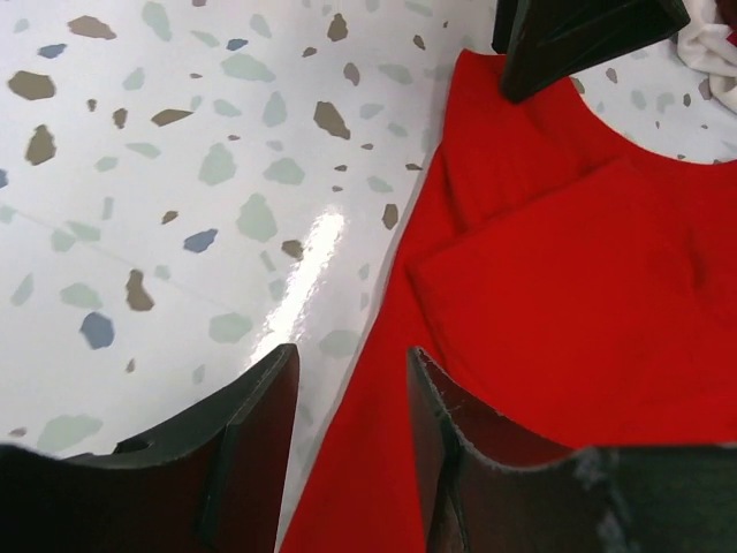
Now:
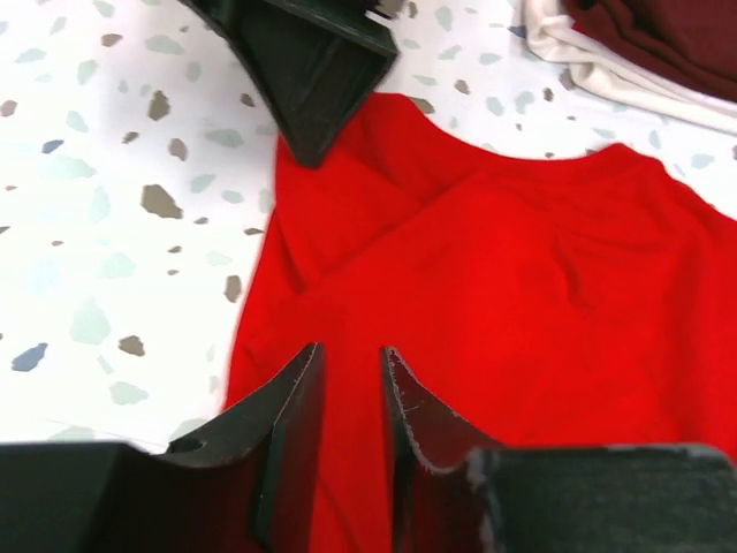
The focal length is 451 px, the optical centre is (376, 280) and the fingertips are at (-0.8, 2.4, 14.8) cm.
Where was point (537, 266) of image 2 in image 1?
[666, 256]
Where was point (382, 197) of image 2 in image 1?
[543, 161]
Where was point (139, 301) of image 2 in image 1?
[304, 209]
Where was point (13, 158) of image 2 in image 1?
[201, 47]
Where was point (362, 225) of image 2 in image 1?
[521, 182]
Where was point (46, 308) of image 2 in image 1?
[218, 196]
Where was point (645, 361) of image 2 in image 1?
out of view
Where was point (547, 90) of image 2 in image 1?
[686, 95]
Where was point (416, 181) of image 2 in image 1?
[567, 154]
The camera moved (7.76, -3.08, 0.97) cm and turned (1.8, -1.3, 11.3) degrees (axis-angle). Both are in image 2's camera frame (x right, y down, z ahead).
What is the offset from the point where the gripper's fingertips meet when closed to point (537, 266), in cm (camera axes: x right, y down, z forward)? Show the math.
Same point in image 1: (666, 256)
Lens distortion: small
Corrected for the turn = (666, 256) rotated by (-1.8, 1.3, -11.3) degrees = (671, 212)
Parallax in x = 671 - 537 = 134 px
Pixels from centre = 671 - 376 = 295 px
Depth = (focal length * move right - pixels from centre * move ahead) / parallax = (451 * 7.76 - 295 * 0.97) / 134 = (3499.76 - 286.15) / 134 = 3213.61 / 134 = 24.0 cm
Right of the camera = (x - centre x) * depth / focal length = (537 - 376) * 24.0 / 451 = 8.6 cm
Down from the camera = (y - centre y) * depth / focal length = (266 - 280) * 24.0 / 451 = -0.7 cm
Offset = (right, down, depth) - fingertips = (8.6, -0.7, 24.0) - (-0.8, 2.4, 14.8) = (9.4, -3.1, 9.2) cm
Is that point where the fingertips would close? no
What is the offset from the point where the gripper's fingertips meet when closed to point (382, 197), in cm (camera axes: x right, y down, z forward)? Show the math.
Same point in image 1: (543, 161)
Lens distortion: small
Corrected for the turn = (543, 161) rotated by (-1.8, 1.3, -11.3) degrees = (528, 144)
Parallax in x = 528 - 382 = 146 px
Pixels from centre = 528 - 376 = 152 px
Depth = (focal length * move right - pixels from centre * move ahead) / parallax = (451 * 7.76 - 152 * 0.97) / 146 = (3499.76 - 147.44) / 146 = 3352.32 / 146 = 23.0 cm
Right of the camera = (x - centre x) * depth / focal length = (382 - 376) * 23.0 / 451 = 0.3 cm
Down from the camera = (y - centre y) * depth / focal length = (197 - 280) * 23.0 / 451 = -4.2 cm
Offset = (right, down, depth) - fingertips = (0.3, -4.2, 23.0) - (-0.8, 2.4, 14.8) = (1.1, -6.6, 8.2) cm
Is that point where the fingertips would close? no
